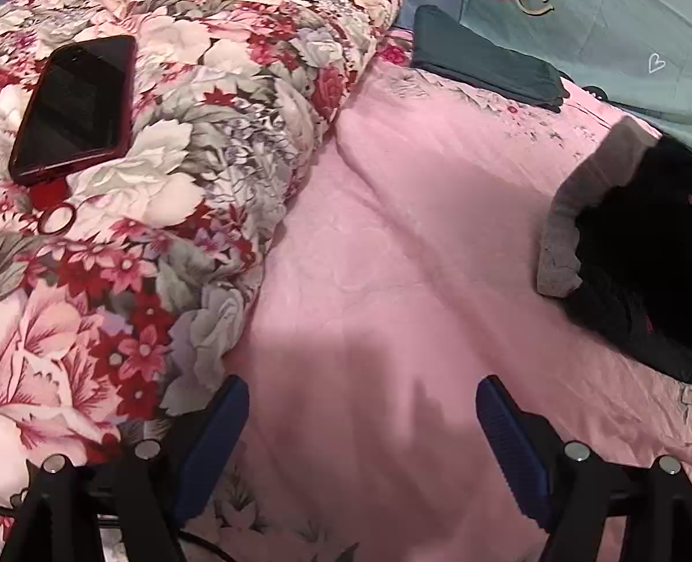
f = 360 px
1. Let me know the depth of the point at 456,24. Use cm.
Its depth is about 47.1 cm.
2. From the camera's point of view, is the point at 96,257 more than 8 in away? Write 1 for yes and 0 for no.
0
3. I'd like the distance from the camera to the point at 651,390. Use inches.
8.1 in from the camera.
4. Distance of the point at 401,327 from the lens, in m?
About 0.223 m from the camera.
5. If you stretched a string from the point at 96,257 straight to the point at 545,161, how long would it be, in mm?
Just about 448 mm.
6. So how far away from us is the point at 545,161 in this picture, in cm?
37.0 cm from the camera.
